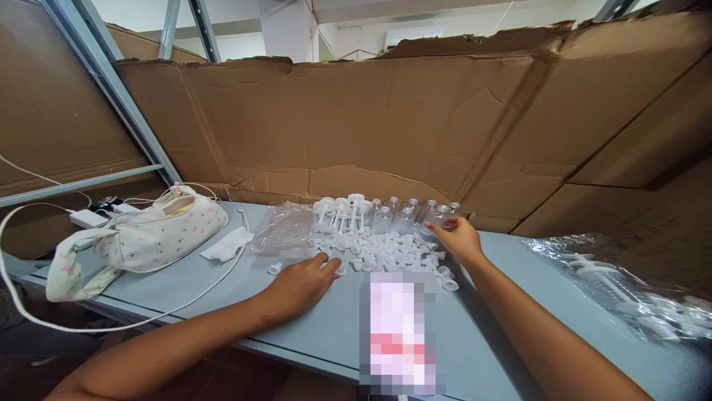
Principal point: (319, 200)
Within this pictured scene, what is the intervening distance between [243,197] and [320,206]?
0.297m

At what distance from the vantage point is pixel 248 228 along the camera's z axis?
437 millimetres

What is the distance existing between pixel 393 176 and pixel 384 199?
8.9cm

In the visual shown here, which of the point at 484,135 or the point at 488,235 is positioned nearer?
the point at 484,135

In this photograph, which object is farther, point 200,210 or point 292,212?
point 292,212

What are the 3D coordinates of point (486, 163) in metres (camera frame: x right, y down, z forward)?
(0.365, -0.108, 0.385)

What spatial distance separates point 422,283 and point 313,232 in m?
0.255

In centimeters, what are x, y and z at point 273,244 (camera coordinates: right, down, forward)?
(-10.0, 12.5, 37.6)

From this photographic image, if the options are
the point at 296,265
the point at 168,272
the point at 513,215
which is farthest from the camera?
the point at 513,215

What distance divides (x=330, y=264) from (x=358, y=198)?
274mm

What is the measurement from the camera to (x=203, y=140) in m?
0.513

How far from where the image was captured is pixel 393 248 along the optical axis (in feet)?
1.264

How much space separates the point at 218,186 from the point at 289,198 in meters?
0.271

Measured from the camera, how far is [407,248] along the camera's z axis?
387mm

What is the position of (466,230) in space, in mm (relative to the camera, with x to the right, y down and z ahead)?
(278, 75, 334)

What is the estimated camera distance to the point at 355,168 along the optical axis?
0.477 m

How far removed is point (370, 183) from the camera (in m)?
0.488

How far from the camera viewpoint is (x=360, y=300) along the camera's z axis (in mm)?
322

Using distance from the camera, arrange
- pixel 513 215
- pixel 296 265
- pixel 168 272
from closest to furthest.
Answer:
pixel 296 265
pixel 168 272
pixel 513 215

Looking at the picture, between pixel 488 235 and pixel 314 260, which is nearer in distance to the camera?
pixel 314 260

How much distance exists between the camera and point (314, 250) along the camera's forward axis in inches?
14.82

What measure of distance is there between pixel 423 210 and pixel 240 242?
0.470 metres

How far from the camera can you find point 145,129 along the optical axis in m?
0.493
